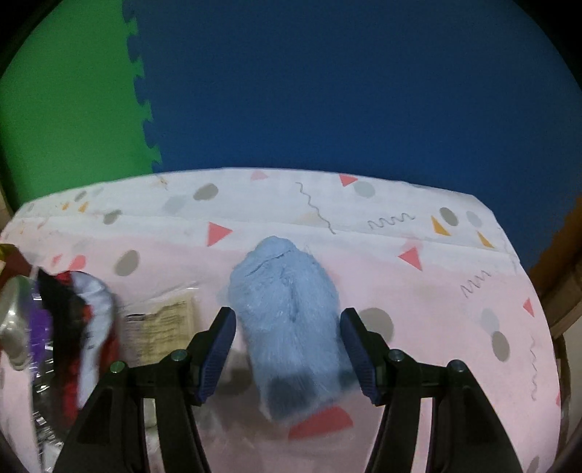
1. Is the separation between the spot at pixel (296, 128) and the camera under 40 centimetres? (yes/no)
yes
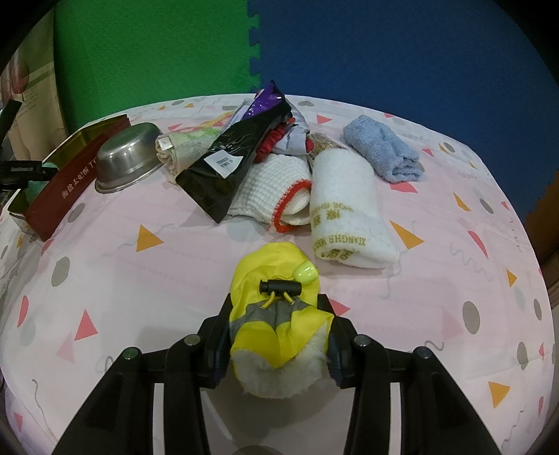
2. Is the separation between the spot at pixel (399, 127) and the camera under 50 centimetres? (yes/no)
yes
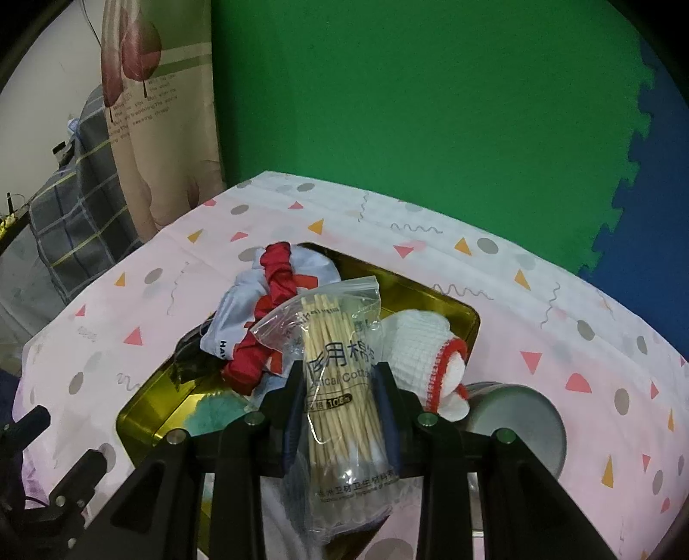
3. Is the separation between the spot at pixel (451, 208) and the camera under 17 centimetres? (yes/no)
no
